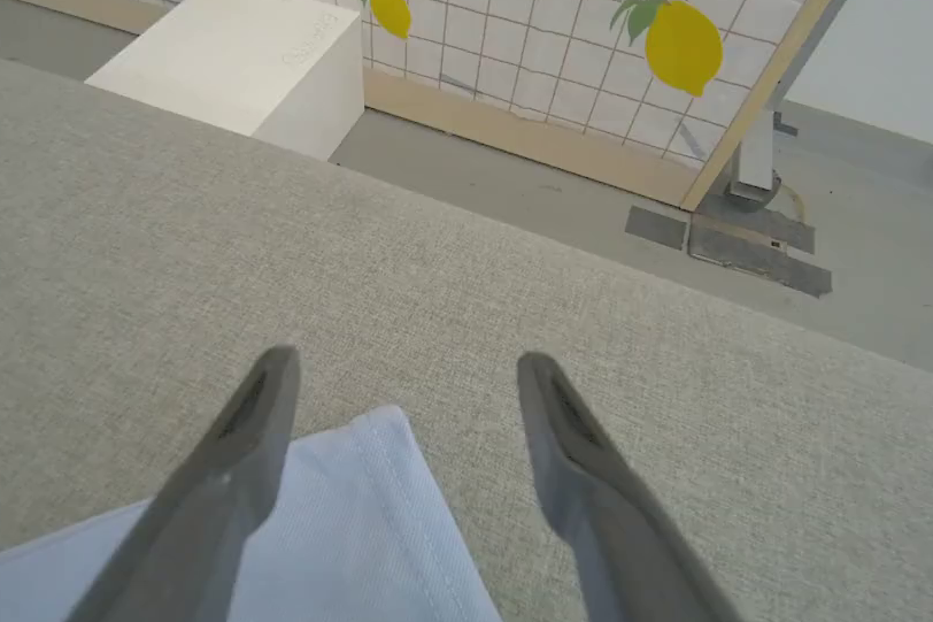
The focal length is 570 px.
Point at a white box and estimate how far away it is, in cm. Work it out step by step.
Location: (249, 61)
Endpoints: (152, 26), (363, 94)
Size in the image = sqrt((363 - 152)^2 + (94 - 26)^2) = 222 px
Actual size: about 28.3 cm
Depth = focal length * actual size / size in the image = 570 * 28.3 / 222 = 72.7 cm
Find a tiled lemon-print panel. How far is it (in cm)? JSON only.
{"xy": [572, 2], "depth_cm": 59.8}
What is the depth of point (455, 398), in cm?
18.6
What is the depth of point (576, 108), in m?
0.693
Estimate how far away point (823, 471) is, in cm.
18.1
